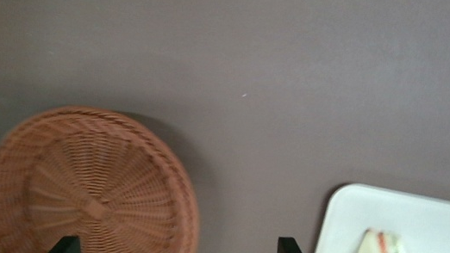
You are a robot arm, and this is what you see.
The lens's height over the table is 0.443 meters.
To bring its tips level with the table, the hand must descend 0.292 meters.
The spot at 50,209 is 0.016 meters above the table.
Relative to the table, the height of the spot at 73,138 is 0.016 meters.
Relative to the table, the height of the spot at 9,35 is 0.000 meters.
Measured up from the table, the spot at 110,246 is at 0.016 meters.
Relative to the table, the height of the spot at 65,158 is 0.016 meters.
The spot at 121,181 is 0.016 meters above the table.
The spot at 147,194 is 0.017 meters above the table.
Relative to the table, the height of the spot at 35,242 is 0.020 meters.
